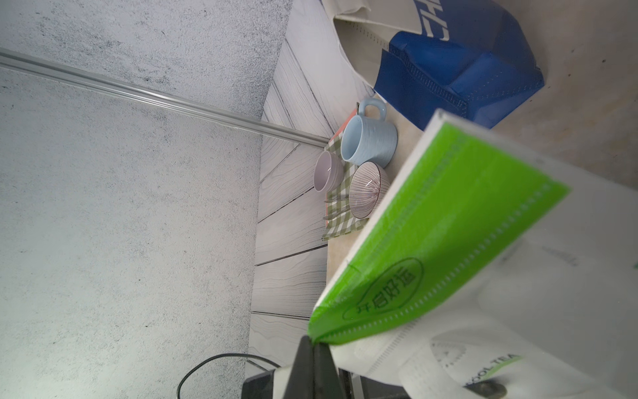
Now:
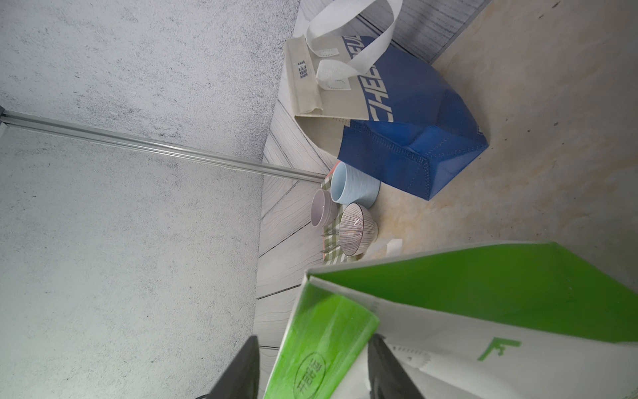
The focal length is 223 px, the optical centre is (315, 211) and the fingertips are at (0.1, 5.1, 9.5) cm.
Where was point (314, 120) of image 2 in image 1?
[352, 32]
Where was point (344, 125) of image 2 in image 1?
[382, 48]
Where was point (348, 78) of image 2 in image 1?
out of view
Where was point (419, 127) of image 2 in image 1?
[472, 54]
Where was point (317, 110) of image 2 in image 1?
[363, 11]
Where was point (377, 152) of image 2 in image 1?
[415, 88]
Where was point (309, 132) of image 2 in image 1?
[347, 47]
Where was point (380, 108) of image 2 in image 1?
[434, 22]
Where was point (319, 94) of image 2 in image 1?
out of view
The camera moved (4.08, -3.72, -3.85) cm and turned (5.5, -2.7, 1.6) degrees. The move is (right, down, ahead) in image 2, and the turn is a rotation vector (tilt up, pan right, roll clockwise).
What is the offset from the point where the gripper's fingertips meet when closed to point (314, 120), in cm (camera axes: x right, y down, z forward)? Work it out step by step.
In image 1: (352, 32)
Lens distortion: small
With the camera's turn undone = (352, 32) rotated by (-5.5, 2.7, -1.6) degrees = (356, 63)
Disparity in y = 63 - 120 = -57 px
Pixels from centre = 63 - 211 = -148 px
Depth = (focal length * move down - pixels from centre * move ahead) / disparity = (223 * (-3.72) - (-148) * (-3.85)) / (-57) = (-829.56 - 569.8) / (-57) = -1399.36 / (-57) = 24.6 cm
Right of the camera: about -0.1 cm
Down from the camera: about -9.3 cm
Offset = (right, down, depth) - fingertips = (-0.1, -9.3, 24.6) - (0.1, 5.1, 9.5) = (-0.2, -14.4, 15.1) cm
Is that point where the fingertips would close? no
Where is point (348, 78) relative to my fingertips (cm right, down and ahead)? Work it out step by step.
In image 1: out of view, so can't triangulate
Depth: about 26.7 cm
Right of the camera: about 4.0 cm
Down from the camera: about -14.9 cm
Offset = (right, down, depth) - fingertips = (4.0, -14.9, 26.7) - (0.1, 5.1, 9.5) = (3.9, -20.0, 17.2) cm
Is that point where the fingertips would close? no
